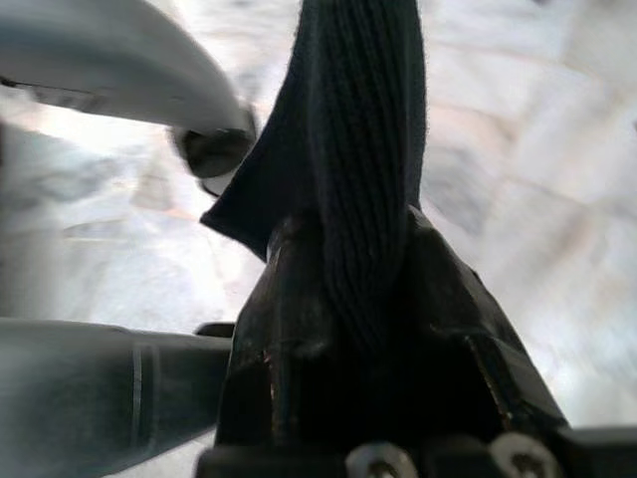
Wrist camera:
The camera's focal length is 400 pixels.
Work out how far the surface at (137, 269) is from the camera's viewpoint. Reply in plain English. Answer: From the lens, the surface at (137, 269) is about 847 mm away.
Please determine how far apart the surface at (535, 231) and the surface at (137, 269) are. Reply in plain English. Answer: Straight-line distance, the surface at (535, 231) to the surface at (137, 269): 800 mm.
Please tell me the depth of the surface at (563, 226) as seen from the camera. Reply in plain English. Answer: The distance between the camera and the surface at (563, 226) comes out to 760 mm.
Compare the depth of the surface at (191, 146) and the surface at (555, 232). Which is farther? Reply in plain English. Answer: Between the surface at (555, 232) and the surface at (191, 146), the one that lies farther from the camera is the surface at (555, 232).
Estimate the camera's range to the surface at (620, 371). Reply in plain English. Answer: The distance from the camera to the surface at (620, 371) is 681 mm.
